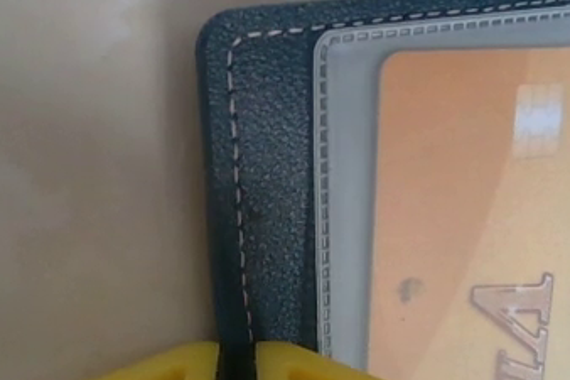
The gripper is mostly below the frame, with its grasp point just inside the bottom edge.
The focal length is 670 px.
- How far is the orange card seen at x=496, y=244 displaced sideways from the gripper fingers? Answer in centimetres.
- 4.2 centimetres to the right
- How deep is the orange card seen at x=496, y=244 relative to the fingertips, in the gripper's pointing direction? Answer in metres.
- 0.020 metres
